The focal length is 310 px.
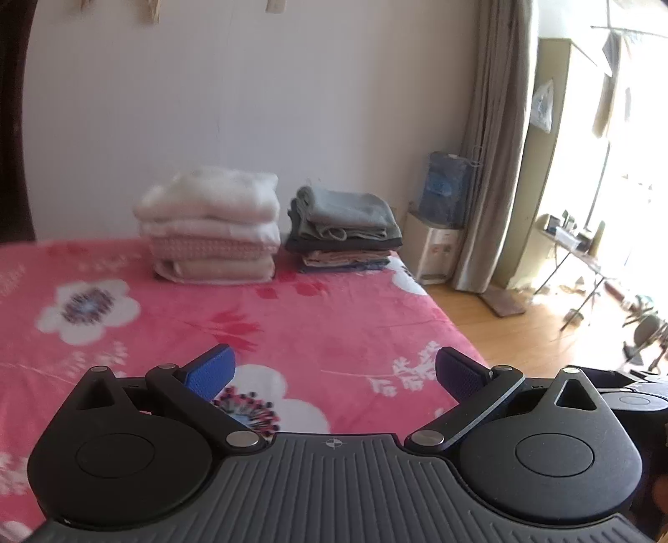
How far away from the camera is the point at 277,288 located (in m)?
0.688

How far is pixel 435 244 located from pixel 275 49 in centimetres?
133.4

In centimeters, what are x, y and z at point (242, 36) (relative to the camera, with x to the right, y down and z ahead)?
(-44.1, -111.7, 110.9)

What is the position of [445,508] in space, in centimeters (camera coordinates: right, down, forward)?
(1.9, 4.1, 4.1)

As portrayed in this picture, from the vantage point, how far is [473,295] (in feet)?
5.730

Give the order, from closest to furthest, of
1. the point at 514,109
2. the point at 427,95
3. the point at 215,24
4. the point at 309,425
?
the point at 309,425 → the point at 215,24 → the point at 514,109 → the point at 427,95

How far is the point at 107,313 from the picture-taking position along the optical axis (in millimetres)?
507

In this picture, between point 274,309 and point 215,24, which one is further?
point 215,24

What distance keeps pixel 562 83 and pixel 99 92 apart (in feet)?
8.128

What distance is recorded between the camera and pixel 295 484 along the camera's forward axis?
0.157 feet

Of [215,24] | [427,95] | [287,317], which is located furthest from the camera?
[427,95]

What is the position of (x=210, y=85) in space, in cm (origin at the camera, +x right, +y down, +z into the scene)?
(-59.4, -89.4, 119.7)

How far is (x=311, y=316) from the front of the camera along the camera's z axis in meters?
0.621

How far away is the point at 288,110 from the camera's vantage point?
4.483 ft

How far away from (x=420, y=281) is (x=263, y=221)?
1.352 metres

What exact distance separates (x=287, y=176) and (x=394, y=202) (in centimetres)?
63.7

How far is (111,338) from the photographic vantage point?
0.457 meters

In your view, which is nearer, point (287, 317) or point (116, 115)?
point (287, 317)

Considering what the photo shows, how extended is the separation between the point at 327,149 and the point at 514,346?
1.396 m

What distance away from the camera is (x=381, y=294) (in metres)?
0.710

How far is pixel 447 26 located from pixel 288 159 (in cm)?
120.5

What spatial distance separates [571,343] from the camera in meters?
1.434

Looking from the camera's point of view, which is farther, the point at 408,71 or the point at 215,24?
the point at 408,71
